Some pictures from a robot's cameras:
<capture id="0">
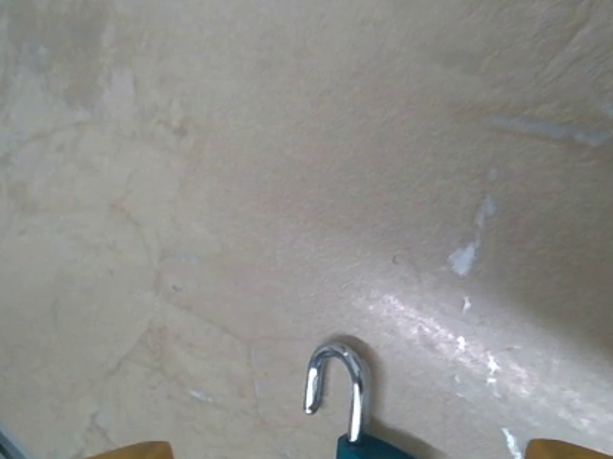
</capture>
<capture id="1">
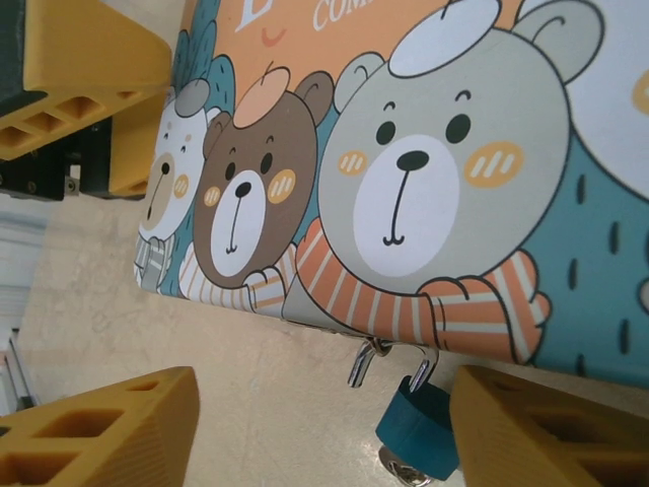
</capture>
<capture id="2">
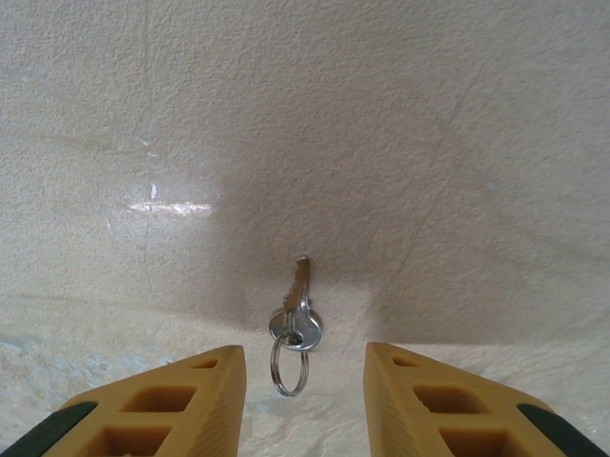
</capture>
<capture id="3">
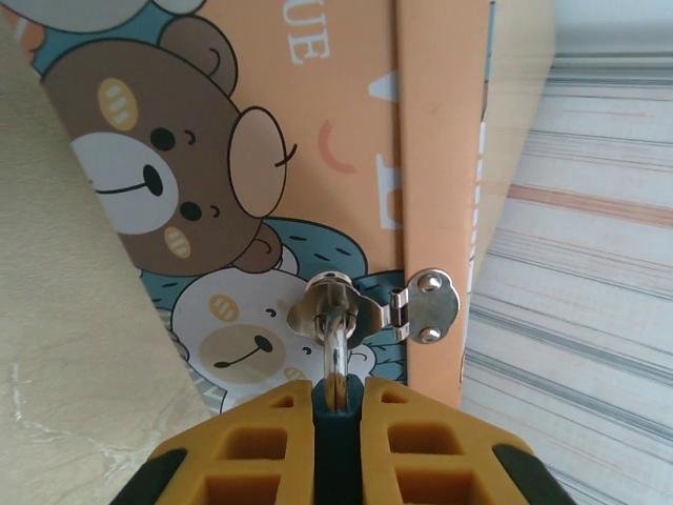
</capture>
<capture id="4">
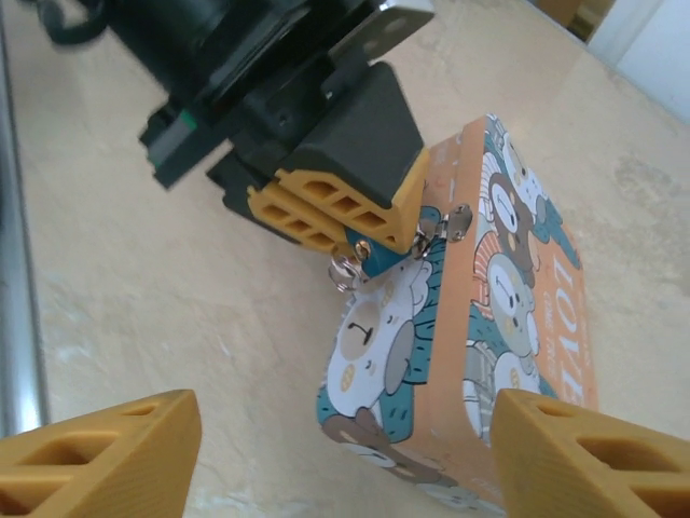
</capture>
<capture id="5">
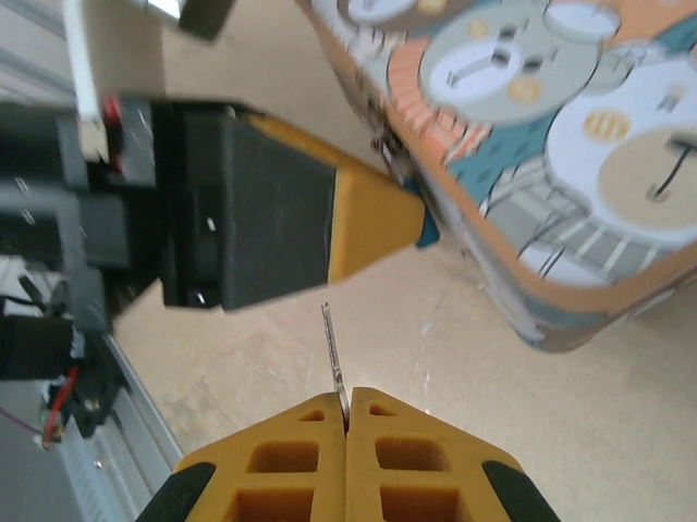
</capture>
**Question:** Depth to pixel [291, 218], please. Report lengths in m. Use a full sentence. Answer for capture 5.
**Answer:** Pixel [291, 218] sits 0.127 m from the camera.

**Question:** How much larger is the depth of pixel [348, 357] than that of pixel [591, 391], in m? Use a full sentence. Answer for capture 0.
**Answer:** Behind pixel [591, 391], at a greater camera distance, sits pixel [348, 357], by 0.037 m.

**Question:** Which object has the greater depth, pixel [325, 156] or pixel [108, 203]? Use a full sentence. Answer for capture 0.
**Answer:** Given pixel [325, 156] and pixel [108, 203], the farther one from the lens is pixel [108, 203].

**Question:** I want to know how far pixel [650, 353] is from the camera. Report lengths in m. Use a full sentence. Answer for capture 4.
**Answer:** Looking through the camera, pixel [650, 353] is about 0.315 m away.

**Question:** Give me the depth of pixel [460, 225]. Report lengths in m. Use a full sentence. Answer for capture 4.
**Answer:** The scene depth at pixel [460, 225] is 0.179 m.

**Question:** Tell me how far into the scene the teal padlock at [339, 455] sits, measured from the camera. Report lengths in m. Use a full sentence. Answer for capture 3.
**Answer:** In camera coordinates, the teal padlock at [339, 455] has a depth of 0.073 m.

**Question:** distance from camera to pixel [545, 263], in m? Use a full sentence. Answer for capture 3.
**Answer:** Pixel [545, 263] sits 0.667 m from the camera.

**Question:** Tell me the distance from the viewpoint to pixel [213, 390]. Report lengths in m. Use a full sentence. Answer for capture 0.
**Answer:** Pixel [213, 390] lies at roughly 0.192 m from the camera.

